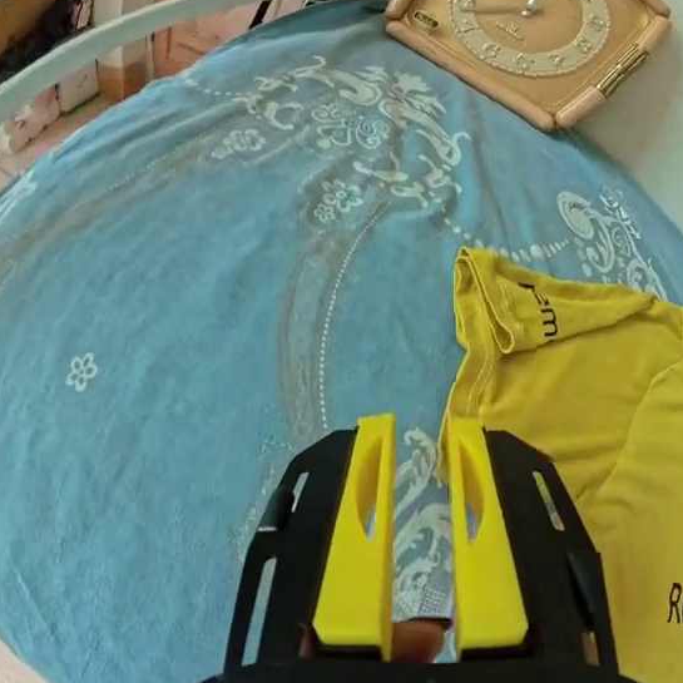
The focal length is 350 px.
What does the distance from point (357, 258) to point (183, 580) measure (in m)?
0.28

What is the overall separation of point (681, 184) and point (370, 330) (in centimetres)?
85.4

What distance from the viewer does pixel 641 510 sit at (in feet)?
0.84

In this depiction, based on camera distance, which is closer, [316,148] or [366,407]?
[366,407]

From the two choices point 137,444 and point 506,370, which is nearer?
point 137,444

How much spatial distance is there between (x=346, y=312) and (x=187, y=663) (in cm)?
28.1

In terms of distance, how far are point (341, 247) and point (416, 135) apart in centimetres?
23.3

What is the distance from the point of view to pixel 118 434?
21.6 centimetres

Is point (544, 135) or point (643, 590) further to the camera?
point (544, 135)

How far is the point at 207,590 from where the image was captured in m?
0.18

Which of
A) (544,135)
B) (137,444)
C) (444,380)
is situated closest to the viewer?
(137,444)

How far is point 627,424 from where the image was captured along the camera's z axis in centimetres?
30.1

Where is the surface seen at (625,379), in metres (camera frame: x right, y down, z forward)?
(0.331, 0.026, 0.327)

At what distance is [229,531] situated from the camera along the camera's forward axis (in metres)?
0.20

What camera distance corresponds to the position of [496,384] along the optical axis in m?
0.28

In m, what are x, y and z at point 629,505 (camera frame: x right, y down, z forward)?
(0.294, 0.156, 0.252)

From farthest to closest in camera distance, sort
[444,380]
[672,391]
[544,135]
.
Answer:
[544,135] > [672,391] > [444,380]

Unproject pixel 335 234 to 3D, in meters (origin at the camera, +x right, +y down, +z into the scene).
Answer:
(-0.008, -0.097, 0.324)

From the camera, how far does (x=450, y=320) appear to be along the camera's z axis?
1.017ft

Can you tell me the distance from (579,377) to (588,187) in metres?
0.41

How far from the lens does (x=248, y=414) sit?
9.43 inches

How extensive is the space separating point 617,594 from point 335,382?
34.9 cm

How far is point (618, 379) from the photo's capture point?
1.059 feet
